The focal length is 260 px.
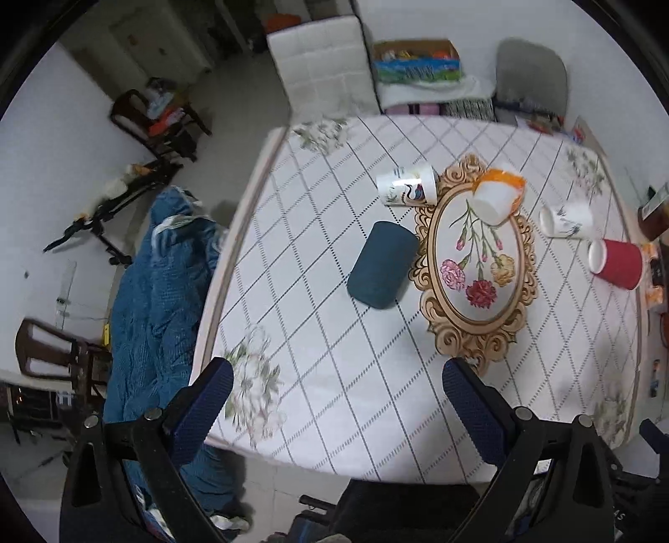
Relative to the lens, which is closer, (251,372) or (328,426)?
(328,426)

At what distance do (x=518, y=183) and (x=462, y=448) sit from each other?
39.6 centimetres

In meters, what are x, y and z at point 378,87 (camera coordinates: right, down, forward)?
(0.187, -0.871, 0.886)

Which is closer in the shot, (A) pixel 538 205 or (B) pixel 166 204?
(A) pixel 538 205

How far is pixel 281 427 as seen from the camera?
339 mm

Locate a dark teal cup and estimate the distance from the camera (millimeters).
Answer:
(381,264), 324 millimeters

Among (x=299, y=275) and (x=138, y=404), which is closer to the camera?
(x=299, y=275)

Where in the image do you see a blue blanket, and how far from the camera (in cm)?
(163,301), 75.3 cm

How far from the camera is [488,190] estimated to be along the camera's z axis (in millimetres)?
312

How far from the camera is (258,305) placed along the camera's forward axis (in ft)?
1.34

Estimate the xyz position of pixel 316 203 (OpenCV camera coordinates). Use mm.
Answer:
(-35, -143, 444)

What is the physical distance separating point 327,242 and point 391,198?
0.13m

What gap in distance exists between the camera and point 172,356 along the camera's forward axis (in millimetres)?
776

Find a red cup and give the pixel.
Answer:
(616,263)

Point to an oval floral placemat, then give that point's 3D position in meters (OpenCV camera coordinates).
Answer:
(477, 259), at (0.215, -0.037, 0.349)

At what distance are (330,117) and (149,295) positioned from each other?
1.11 m

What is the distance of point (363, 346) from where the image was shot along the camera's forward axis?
352 millimetres

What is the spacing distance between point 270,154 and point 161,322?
698mm

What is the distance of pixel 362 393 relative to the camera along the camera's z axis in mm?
332

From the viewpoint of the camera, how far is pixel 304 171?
47.7cm

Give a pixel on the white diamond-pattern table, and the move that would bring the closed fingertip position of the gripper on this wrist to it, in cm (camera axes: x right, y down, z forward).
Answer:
(335, 376), offset (-0.2, 9.7, 21.7)

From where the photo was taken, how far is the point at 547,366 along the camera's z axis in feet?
0.89
